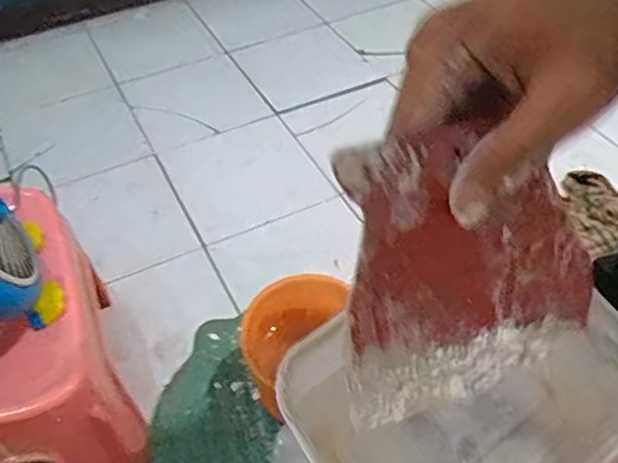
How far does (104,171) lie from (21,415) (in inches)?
25.89

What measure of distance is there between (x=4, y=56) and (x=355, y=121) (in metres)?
0.82

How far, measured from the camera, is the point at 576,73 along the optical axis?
22.2 cm

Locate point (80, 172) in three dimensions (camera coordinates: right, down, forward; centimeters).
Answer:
(-44.9, -11.6, 117.9)

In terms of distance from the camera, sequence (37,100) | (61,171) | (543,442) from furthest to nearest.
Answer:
(37,100)
(61,171)
(543,442)

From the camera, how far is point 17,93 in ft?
4.25

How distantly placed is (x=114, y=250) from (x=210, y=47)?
648 millimetres

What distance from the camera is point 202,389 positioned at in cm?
66.7

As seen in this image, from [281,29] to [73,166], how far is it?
707 millimetres

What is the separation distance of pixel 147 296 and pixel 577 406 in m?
0.84

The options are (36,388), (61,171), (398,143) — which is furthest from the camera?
(61,171)

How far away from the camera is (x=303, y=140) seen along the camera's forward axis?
1310mm

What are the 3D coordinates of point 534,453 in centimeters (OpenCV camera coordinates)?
(11.0, 10.8, 30.4)

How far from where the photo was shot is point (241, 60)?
154.3cm

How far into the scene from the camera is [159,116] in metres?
1.32

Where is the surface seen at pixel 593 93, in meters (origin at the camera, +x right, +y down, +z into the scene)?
(0.100, -0.049, 0.222)

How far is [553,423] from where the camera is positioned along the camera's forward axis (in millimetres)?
320

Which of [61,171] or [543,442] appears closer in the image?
[543,442]

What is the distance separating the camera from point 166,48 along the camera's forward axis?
4.843 ft

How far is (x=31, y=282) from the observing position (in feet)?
2.16

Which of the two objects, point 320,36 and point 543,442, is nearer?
point 543,442

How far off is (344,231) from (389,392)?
3.306 feet
